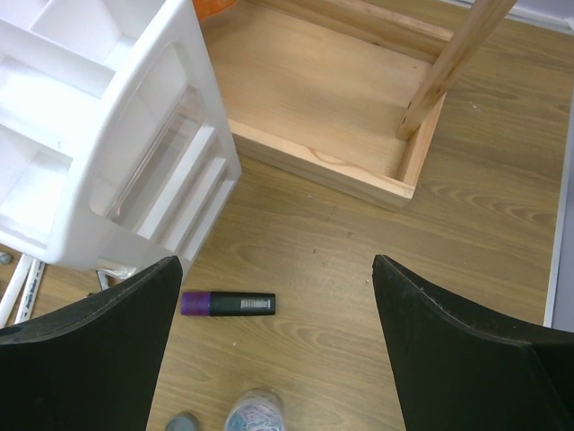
**Two claims: the white pen at (37,269) is to the left of the purple marker at (198,303), or the white pen at (37,269) is to the right of the purple marker at (198,303), from the camera's view. Which direction appears in the true claim: left or right?**
left

**After turning the printed photo 360 degrees, which side of the purple marker at (198,303) is the white pen at (37,269) on, left or right?**
left

